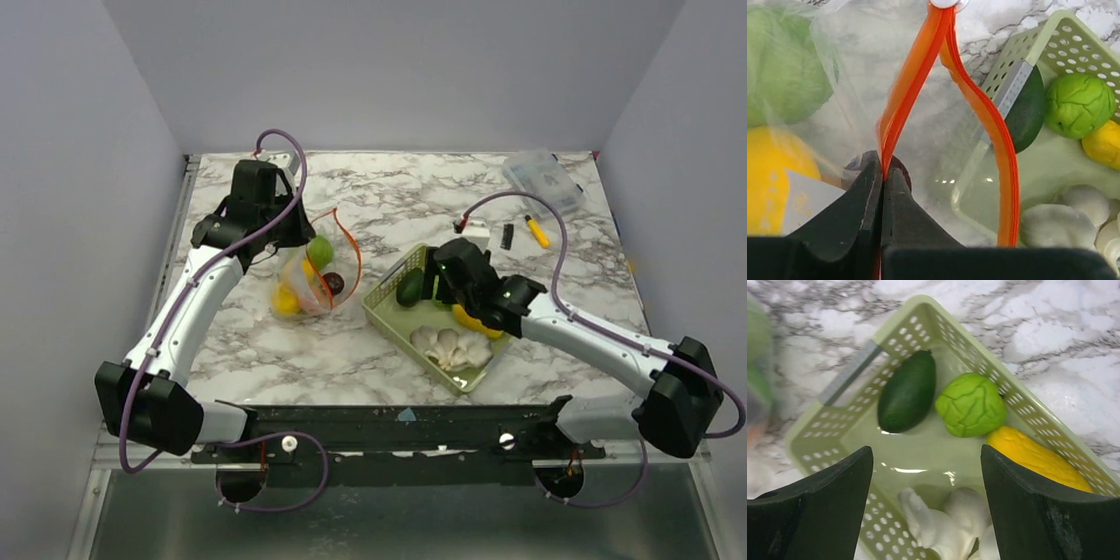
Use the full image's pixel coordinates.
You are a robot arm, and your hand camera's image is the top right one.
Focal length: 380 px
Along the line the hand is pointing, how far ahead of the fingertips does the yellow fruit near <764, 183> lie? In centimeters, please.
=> 4.8 cm.
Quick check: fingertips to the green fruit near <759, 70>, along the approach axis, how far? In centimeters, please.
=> 15.3 cm.
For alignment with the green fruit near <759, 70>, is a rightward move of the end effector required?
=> No.
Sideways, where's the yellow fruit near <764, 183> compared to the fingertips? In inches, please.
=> 3.1 in to the left.
